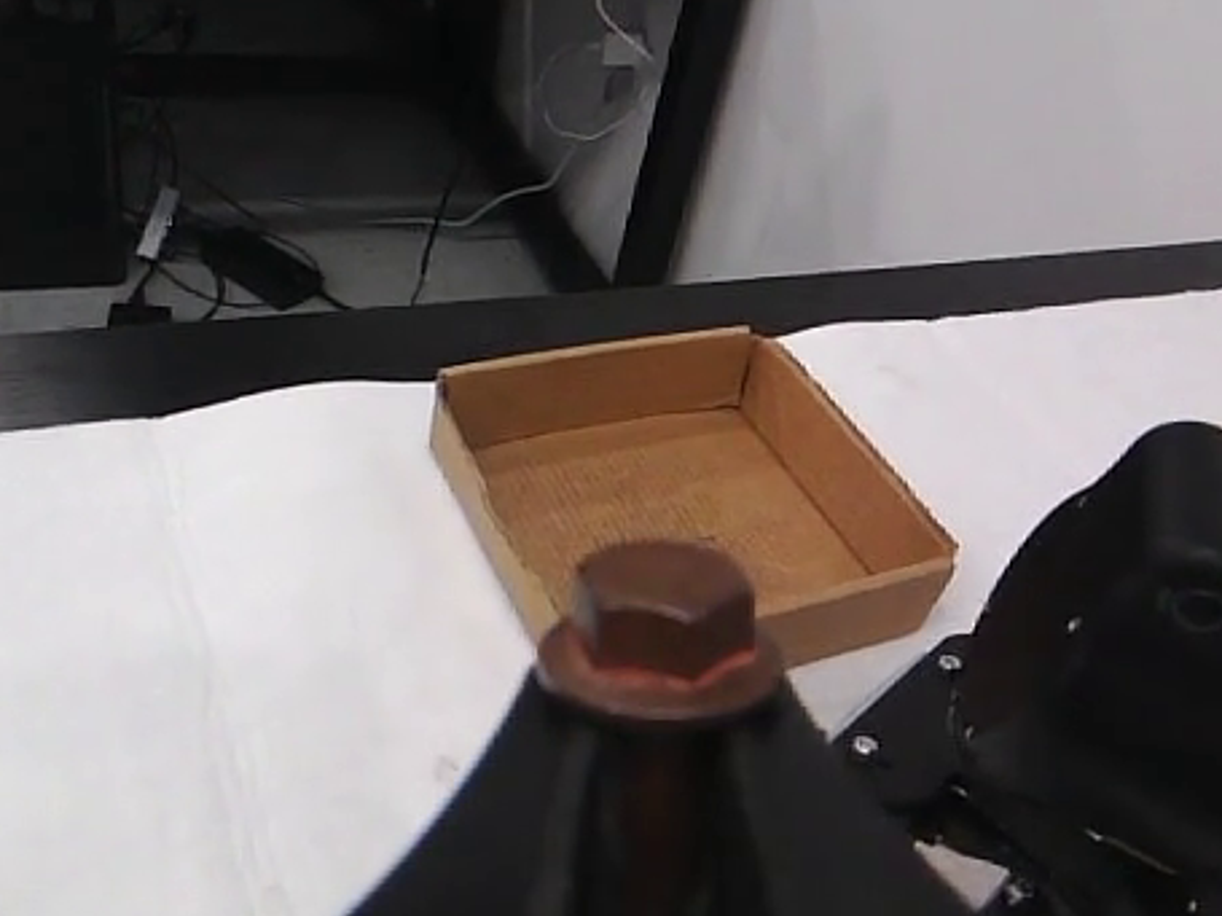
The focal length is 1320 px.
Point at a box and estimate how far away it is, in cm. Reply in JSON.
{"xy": [868, 589], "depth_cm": 47.7}
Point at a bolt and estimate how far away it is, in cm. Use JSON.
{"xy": [659, 613], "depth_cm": 10.2}
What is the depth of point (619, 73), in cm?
172.0
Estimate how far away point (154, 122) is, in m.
2.090
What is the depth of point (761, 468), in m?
0.579
